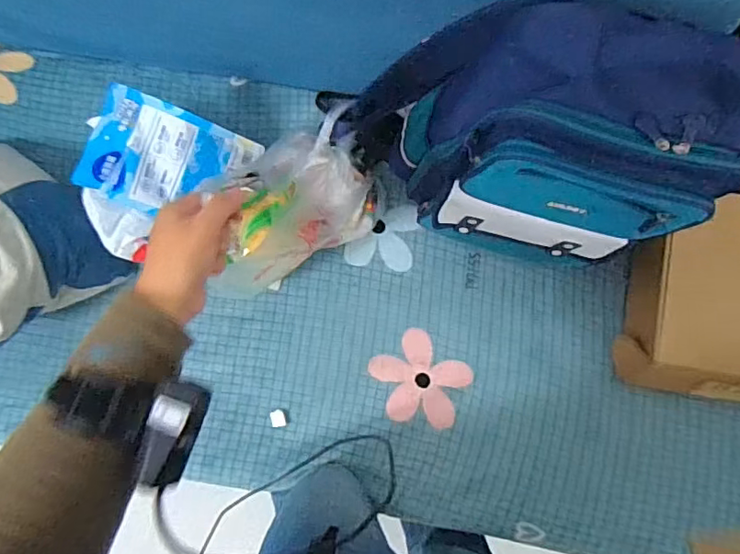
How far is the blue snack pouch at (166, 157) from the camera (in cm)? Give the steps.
Opposite edges: (104, 96), (259, 156)
True size ~ 24.8 cm
Size in pixels = sqrt((259 - 104)**2 + (156 - 96)**2) = 166 px
Focal length ~ 530 px
Depth = focal length * true size / size in pixels = 530 * 24.8 / 166 = 79.2 cm
